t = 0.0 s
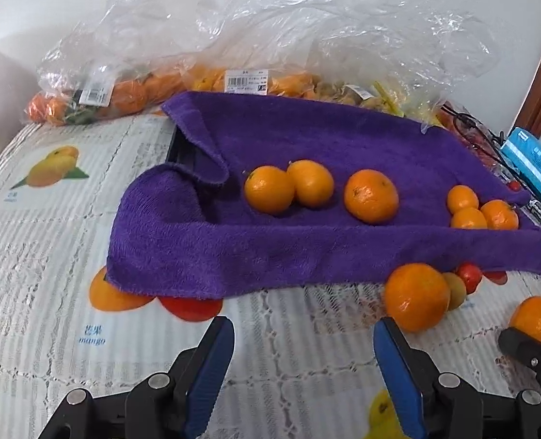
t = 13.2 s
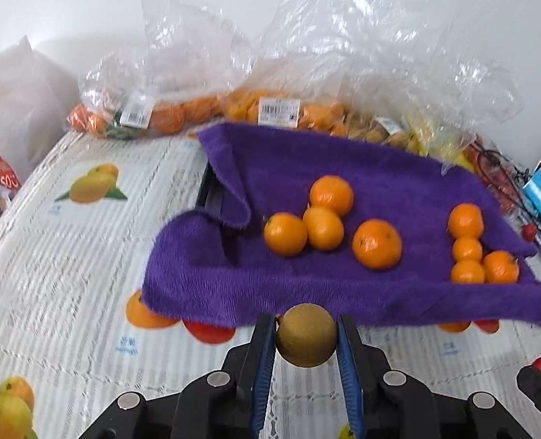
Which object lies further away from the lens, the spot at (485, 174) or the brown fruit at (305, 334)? the spot at (485, 174)
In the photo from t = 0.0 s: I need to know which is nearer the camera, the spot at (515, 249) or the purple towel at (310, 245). the purple towel at (310, 245)
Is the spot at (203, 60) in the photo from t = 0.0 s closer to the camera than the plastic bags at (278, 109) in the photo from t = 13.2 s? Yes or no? yes
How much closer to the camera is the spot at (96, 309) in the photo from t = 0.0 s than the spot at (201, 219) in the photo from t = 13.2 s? 67 mm
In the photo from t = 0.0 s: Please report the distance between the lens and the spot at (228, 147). about 259 mm
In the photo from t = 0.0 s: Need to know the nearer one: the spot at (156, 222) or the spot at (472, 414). the spot at (472, 414)
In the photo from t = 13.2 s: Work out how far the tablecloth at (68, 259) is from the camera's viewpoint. about 210 mm
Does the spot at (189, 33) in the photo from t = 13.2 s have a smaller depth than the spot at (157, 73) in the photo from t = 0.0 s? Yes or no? yes
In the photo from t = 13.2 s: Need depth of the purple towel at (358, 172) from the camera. about 341 mm
